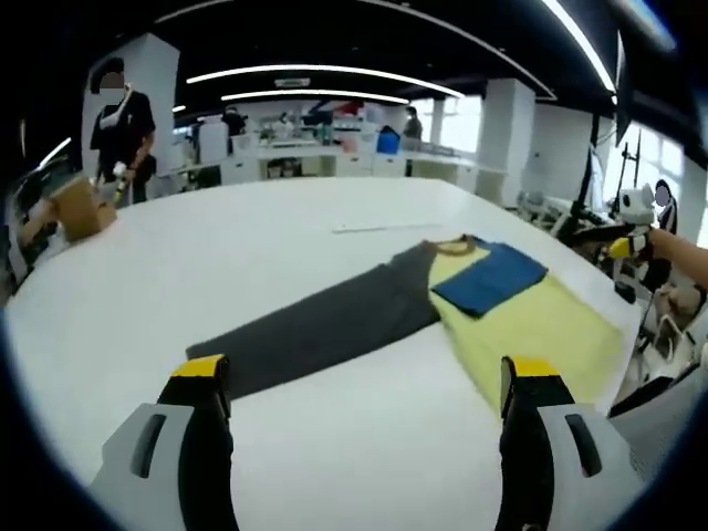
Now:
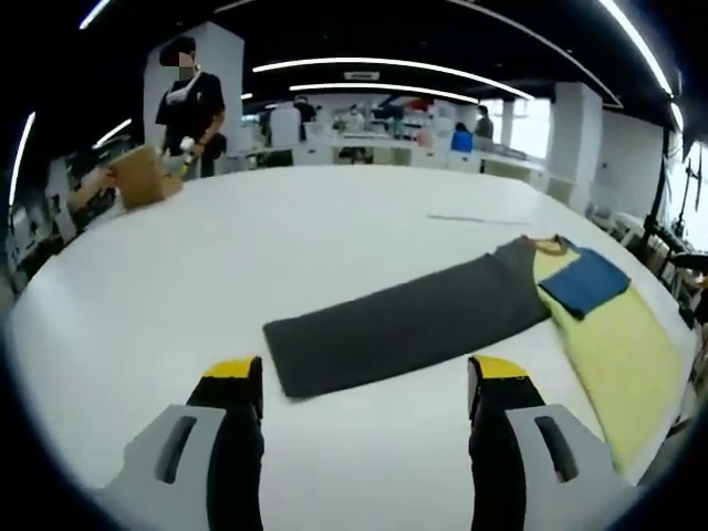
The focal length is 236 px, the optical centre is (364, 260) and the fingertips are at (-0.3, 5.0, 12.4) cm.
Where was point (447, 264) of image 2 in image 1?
[344, 277]
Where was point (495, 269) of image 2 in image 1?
[387, 279]
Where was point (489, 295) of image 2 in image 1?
[376, 305]
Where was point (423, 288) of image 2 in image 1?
[316, 302]
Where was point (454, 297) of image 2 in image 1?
[342, 309]
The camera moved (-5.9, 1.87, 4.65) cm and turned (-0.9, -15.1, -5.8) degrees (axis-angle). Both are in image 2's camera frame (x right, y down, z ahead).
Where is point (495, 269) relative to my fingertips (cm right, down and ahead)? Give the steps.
Same point in image 1: (387, 279)
Lens distortion: too large to triangulate
Depth ≈ 30.4 cm
Right of the camera ≈ 19.0 cm
Down from the camera ≈ 1.3 cm
From the fingertips = (right, down, depth) - fingertips = (19.0, 1.3, 30.4) - (-0.3, 5.0, 12.4) = (19.3, -3.7, 18.0) cm
Would closing now pinch that exact spot? no
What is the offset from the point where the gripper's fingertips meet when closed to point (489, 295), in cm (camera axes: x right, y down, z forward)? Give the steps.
Same point in image 1: (376, 305)
Lens distortion: too large to triangulate
Depth ≈ 25.6 cm
Right of the camera ≈ 15.3 cm
Down from the camera ≈ 4.3 cm
From the fingertips = (right, down, depth) - fingertips = (15.3, 4.3, 25.6) - (-0.3, 5.0, 12.4) = (15.6, -0.7, 13.2) cm
Would closing now pinch that exact spot? no
